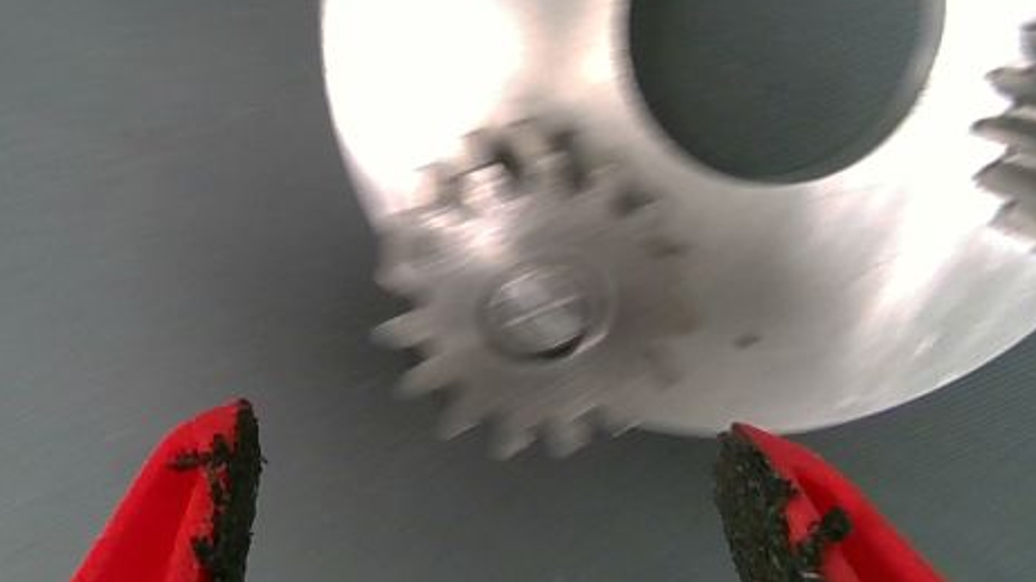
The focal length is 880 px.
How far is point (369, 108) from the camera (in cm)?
13.1
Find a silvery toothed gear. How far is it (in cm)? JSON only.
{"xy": [535, 270], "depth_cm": 12.7}
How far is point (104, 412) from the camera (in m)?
0.15
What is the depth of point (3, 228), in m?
0.14
